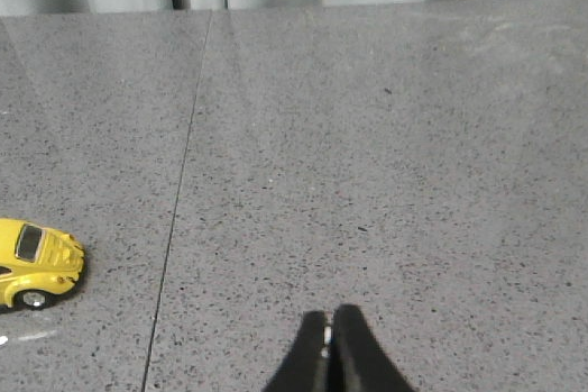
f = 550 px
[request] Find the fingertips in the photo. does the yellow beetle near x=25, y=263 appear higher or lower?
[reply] Higher
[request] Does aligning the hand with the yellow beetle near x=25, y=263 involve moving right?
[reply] No
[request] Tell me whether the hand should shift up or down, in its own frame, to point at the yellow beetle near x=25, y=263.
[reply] Down
